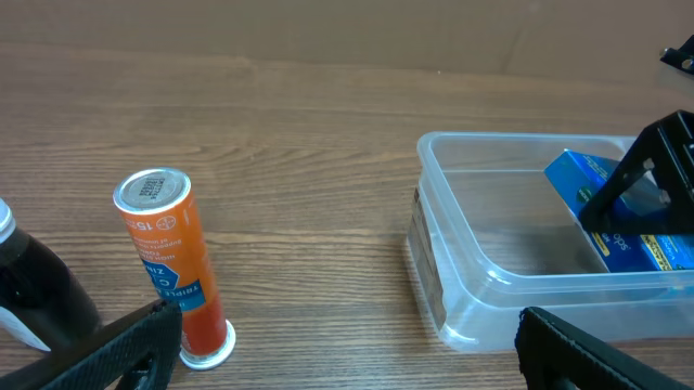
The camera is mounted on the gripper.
As seen in the frame, on which horizontal side of the blue box near (644, 252) are the fingertips?
left
Quick check: is the dark bottle near (49, 315) to the right of the end effector? Return a boolean.
false
Should the dark bottle near (49, 315) go down or up in the frame in order to reach the blue box near (644, 252)?
up
